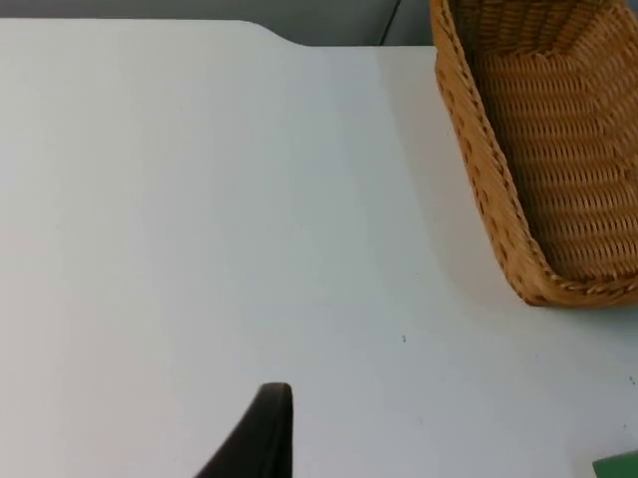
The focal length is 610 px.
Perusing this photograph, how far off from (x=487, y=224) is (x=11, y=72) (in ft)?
1.272

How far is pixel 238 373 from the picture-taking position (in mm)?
397

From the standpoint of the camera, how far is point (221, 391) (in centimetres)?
38.9

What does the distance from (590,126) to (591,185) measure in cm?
6.8

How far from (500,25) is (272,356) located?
0.377 metres

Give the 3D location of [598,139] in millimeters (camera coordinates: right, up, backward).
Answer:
(251, 100, -562)

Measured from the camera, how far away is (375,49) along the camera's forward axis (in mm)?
568

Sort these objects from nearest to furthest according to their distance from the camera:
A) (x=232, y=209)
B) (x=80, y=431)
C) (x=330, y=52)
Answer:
(x=80, y=431), (x=232, y=209), (x=330, y=52)

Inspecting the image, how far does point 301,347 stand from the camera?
1.359ft

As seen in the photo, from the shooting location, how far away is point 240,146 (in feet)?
1.588

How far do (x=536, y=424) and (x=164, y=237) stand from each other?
28.9 cm

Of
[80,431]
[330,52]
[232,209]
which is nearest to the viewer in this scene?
[80,431]

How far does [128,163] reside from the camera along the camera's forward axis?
0.456m

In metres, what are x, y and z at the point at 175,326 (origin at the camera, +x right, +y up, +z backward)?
(-0.097, -0.050, -0.403)

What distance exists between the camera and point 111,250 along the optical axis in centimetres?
42.0

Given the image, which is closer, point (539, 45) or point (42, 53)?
point (42, 53)

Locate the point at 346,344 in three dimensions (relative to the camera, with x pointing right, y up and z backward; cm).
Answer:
(1.6, -6.5, -42.2)

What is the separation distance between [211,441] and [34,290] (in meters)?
0.150

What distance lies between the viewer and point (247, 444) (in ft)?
0.295

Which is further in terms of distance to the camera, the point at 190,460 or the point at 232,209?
the point at 232,209

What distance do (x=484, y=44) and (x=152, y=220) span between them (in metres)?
0.355

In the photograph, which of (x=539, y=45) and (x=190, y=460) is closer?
(x=190, y=460)

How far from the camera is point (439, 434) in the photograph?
1.331 feet
